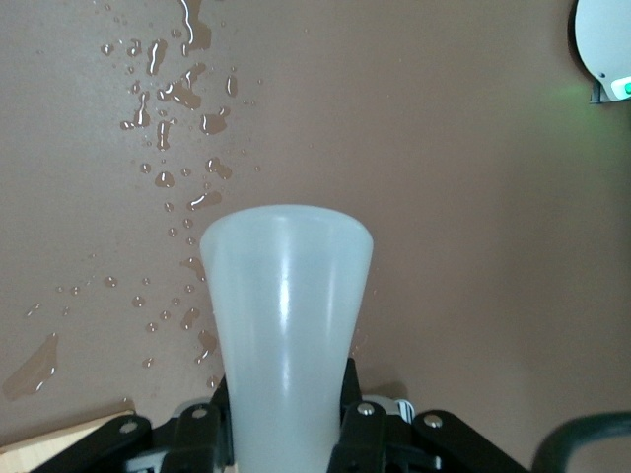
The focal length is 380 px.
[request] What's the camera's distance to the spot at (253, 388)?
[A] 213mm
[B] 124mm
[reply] B
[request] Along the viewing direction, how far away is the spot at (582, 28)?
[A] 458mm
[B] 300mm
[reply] A
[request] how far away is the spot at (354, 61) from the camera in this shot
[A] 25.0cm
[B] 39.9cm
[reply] B
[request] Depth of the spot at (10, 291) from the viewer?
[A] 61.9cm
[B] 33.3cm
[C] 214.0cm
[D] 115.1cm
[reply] B
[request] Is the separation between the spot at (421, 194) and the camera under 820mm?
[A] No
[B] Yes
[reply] B
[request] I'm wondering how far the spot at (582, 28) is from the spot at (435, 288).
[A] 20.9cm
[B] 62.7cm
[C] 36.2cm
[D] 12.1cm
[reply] C
